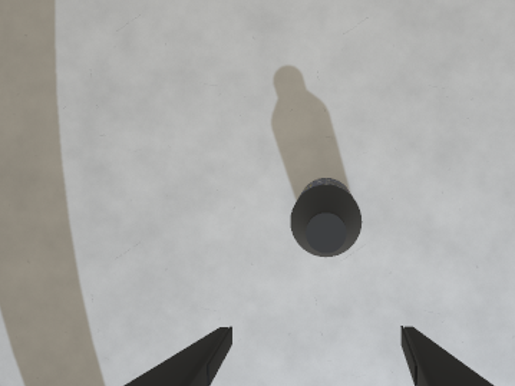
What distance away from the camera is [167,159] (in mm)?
475

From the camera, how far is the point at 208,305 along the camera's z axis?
1.585 ft

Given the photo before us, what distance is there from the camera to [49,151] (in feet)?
1.632

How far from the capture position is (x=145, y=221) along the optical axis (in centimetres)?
48.6

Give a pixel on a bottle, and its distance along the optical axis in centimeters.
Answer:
(326,223), 28.9 centimeters

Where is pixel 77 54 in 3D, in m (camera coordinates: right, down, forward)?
(-0.197, -0.159, 0.480)

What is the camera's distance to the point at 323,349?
1.526 ft

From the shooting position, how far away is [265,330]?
1.557ft

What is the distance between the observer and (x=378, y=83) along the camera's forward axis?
0.424m

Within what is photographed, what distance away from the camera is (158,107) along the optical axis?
0.470 metres
